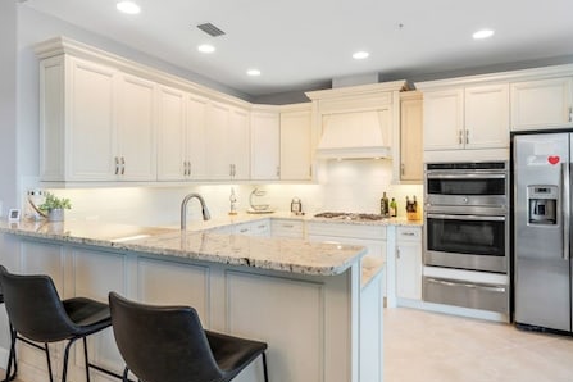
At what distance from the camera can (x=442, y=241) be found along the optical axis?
12.5 ft

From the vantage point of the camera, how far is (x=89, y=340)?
2.17m

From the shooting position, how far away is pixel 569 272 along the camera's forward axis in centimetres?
327

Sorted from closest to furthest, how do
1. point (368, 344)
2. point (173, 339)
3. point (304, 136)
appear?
point (173, 339)
point (368, 344)
point (304, 136)

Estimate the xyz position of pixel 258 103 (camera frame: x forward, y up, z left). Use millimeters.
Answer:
(5624, 1385, 450)

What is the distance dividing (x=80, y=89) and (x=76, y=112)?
7.3 inches

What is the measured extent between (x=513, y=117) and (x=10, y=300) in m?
4.21

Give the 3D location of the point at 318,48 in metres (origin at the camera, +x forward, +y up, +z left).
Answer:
(3.56, 1.42, -0.31)

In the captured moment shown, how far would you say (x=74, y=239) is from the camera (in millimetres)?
1913

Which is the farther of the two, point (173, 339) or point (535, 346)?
point (535, 346)

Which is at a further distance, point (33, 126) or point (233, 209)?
point (233, 209)

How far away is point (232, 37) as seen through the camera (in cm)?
328

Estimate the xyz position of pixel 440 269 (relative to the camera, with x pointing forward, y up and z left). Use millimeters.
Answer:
(3834, -839, -1635)

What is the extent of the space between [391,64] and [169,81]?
8.00ft

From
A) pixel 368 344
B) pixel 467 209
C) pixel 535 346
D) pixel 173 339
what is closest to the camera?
pixel 173 339

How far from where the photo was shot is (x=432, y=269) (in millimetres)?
3868

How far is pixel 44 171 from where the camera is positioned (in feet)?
8.91

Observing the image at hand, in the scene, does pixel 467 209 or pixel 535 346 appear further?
pixel 467 209

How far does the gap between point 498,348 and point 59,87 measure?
13.4 ft

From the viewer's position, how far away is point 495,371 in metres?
2.70

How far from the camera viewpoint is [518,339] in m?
3.27

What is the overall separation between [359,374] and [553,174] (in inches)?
114

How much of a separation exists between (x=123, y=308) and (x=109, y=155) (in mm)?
2038
